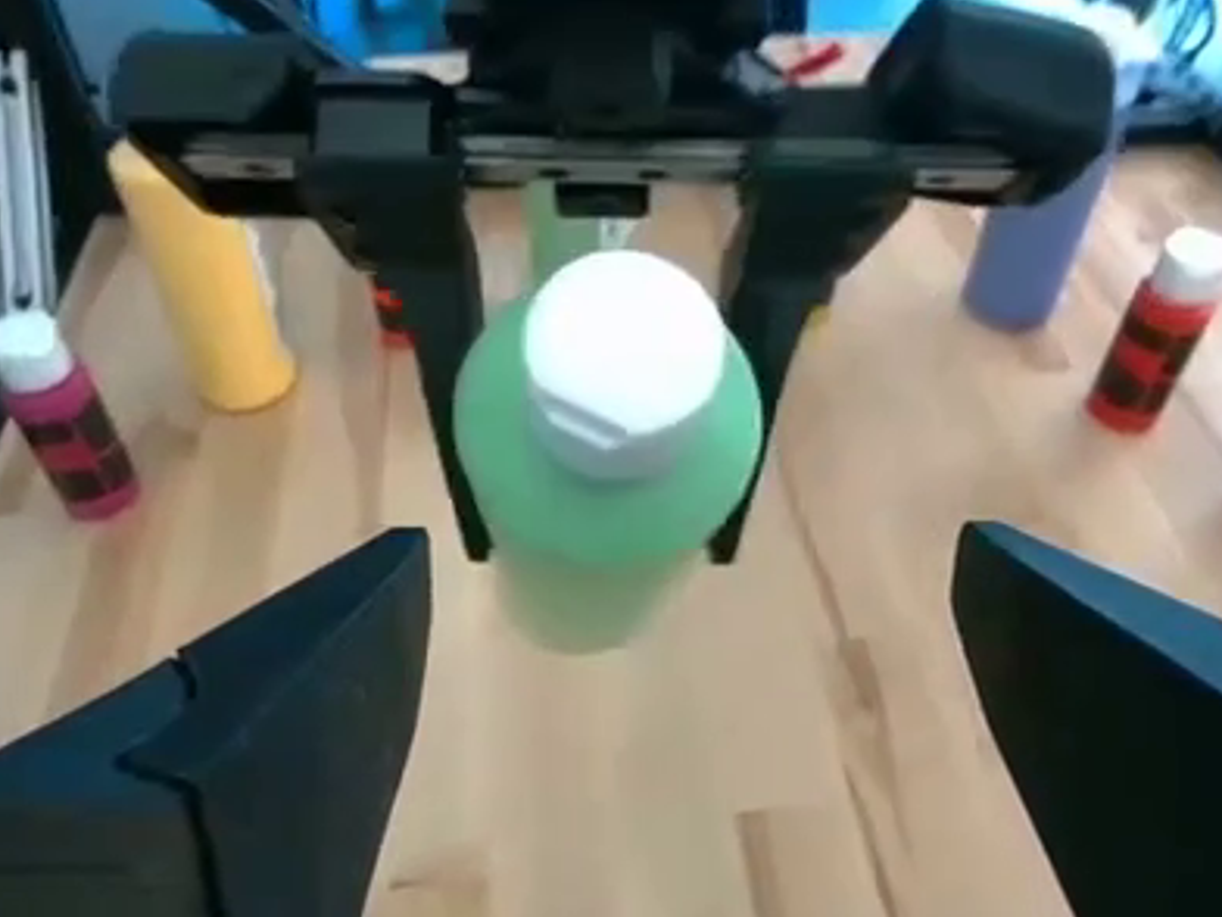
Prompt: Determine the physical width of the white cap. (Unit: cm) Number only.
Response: 2.6

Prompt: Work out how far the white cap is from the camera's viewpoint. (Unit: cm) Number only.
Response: 13.3

